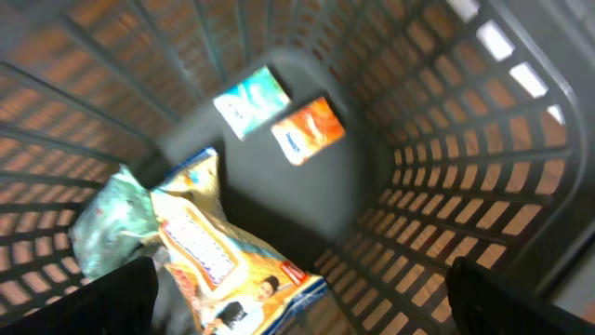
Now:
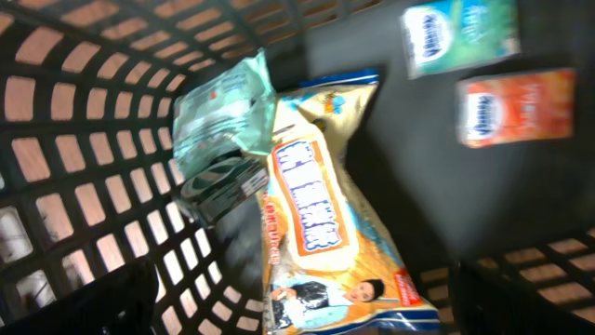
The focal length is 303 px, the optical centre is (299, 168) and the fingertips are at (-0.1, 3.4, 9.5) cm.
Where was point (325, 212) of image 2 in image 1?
[216, 251]
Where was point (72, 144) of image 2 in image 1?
out of view
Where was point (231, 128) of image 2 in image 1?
[121, 227]
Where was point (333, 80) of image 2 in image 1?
[185, 162]
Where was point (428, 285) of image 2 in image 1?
[319, 267]
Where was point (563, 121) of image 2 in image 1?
[337, 125]
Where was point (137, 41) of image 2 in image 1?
[17, 199]
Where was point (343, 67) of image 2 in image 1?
[192, 151]
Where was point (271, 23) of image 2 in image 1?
[124, 146]
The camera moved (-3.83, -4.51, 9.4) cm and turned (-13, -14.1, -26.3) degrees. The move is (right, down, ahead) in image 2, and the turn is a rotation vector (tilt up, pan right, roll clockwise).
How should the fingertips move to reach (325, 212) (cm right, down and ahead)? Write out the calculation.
Same point in image 1: (216, 251)
Lens distortion: small
Corrected for the turn = (216, 251) rotated by (13, 14.1, 26.3) degrees = (280, 155)
Shift in y = 155 - 212 = -57 px
Pixels from centre = 155 - 168 = -13 px
Depth = (focal length · move down - pixels from centre · move ahead) / shift = (303 · (-4.51) - (-13) · 9.4) / (-57) = (-1366.53 - (-122.2)) / (-57) = -1244.33 / (-57) = 21.8 cm
Right of the camera = (x - centre x) · depth / focal length = (325 - 299) · 21.8 / 303 = 1.9 cm
Down from the camera = (y - centre y) · depth / focal length = (212 - 168) · 21.8 / 303 = 3.2 cm
Offset = (right, down, depth) - fingertips = (1.9, 3.2, 21.8) - (-0.1, 3.4, 9.5) = (2.0, -0.2, 12.3) cm
Between the fingers? no
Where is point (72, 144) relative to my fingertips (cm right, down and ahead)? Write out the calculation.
Same point in image 1: out of view, so can't triangulate
Depth by eye ≈ 18.8 cm
Right of the camera ≈ -14.3 cm
Down from the camera ≈ -1.5 cm
Offset = (right, down, depth) - fingertips = (-14.3, -1.5, 18.8) - (-0.1, 3.4, 9.5) = (-14.2, -4.9, 9.3) cm
Between the fingers? no
